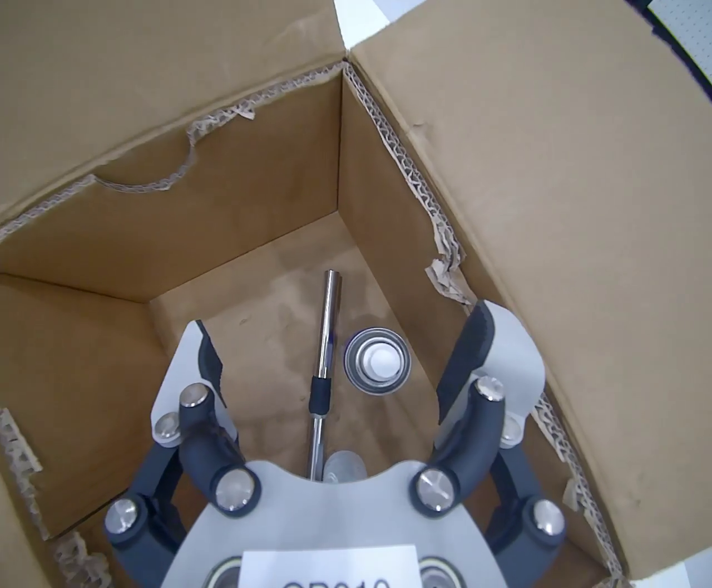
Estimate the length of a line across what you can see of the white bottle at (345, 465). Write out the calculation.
Physical size ≈ 3.7 cm
Endpoints: (323, 467), (365, 465)
Apparent size = √((365 - 323)² + (467 - 465)²) = 42 px
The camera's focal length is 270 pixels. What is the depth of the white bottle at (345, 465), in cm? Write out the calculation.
Distance from the camera = focal length · physical size / apparent size = 270 · 3.7 / 42 = 23.8 cm
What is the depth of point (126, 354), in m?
0.208
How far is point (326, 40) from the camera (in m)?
0.124
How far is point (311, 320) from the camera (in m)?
0.265
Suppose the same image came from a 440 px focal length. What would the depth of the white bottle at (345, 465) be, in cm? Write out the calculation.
Distance from the camera = focal length · physical size / apparent size = 440 · 3.7 / 42 = 38.8 cm
